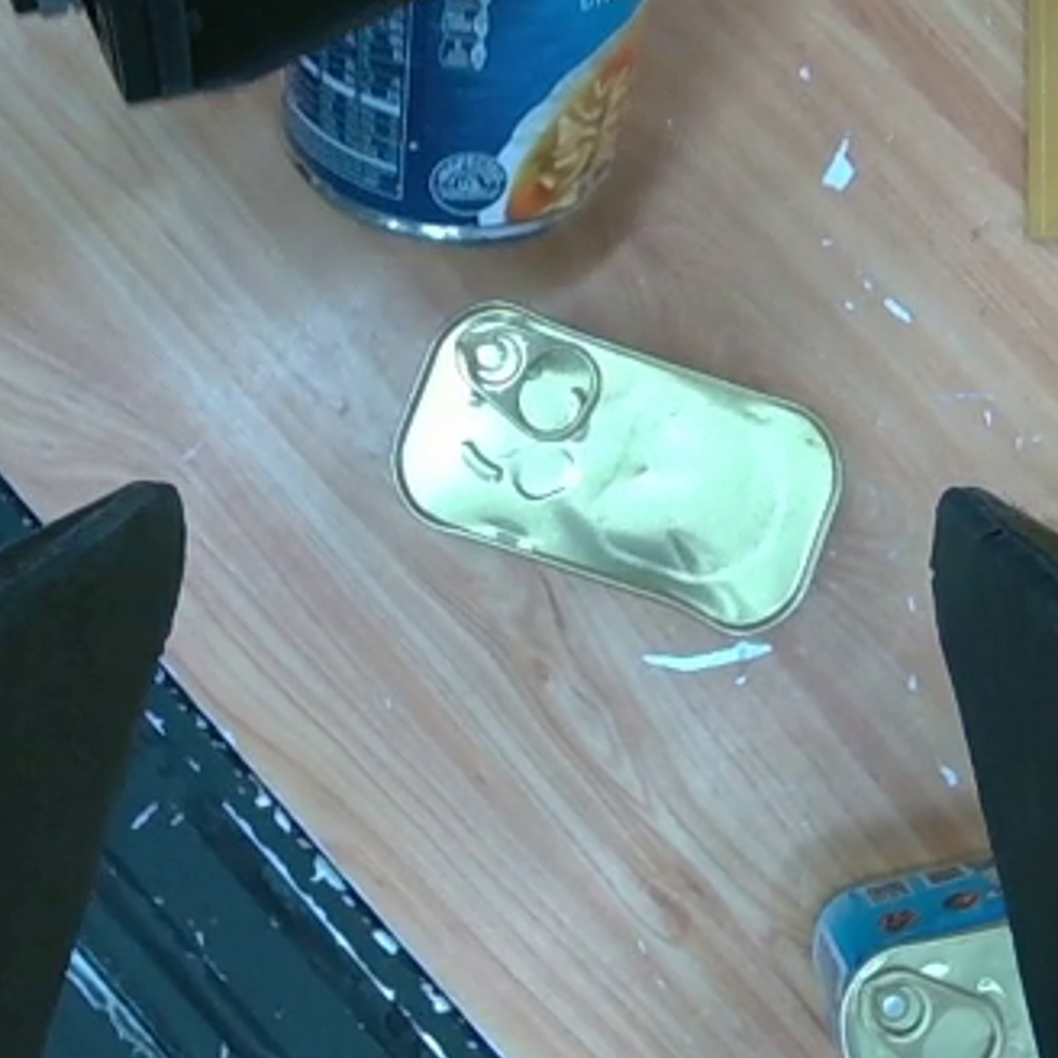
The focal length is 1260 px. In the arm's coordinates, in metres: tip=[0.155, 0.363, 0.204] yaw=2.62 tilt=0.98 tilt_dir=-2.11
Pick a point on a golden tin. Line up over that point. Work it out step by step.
Golden tin: at (562, 446)
Going straight down, the gripper lands at: (565, 508)
Gap right in the image ≈ 0.000 m
Gap up in the image ≈ 0.015 m
Image right, in the arm's axes = (cos(yaw), sin(yaw)) = (cos(2.62), sin(2.62)) = (-0.867, 0.498)
Image up, in the arm's axes = (-sin(yaw), cos(yaw)) = (-0.498, -0.867)
Move = gap right · image right + gap up · image up = 0.000 · (-0.867, 0.498) + 0.015 · (-0.498, -0.867) = (-0.007, -0.013) m
Goal = tip + move = (0.155, 0.363) + (-0.007, -0.013) = (0.148, 0.350) m
Distance to move = √((-0.007)² + (-0.013)²) = 0.015 m
Lined up already (within 0.02 m)? 0.015 < 0.02, so yes
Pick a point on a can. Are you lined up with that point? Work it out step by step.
Can: at (462, 114)
Going straight down, the gripper lands at: (565, 508)
Gap right in the image ≈ -0.021 m
Gap up in the image ≈ 0.080 m
Image right, in the arm's axes = (cos(yaw), sin(yaw)) = (cos(2.62), sin(2.62)) = (-0.867, 0.498)
Image up, in the arm's axes = (-sin(yaw), cos(yaw)) = (-0.498, -0.867)
Move = gap right · image right + gap up · image up = -0.021 · (-0.867, 0.498) + 0.080 · (-0.498, -0.867) = (-0.022, -0.080) m
Goal = tip + move = (0.155, 0.363) + (-0.022, -0.080) = (0.133, 0.283) m
Distance to move = √((-0.022)² + (-0.080)²) = 0.083 m
Lined up (within 0.02 m)? 0.083 ≥ 0.02, so no
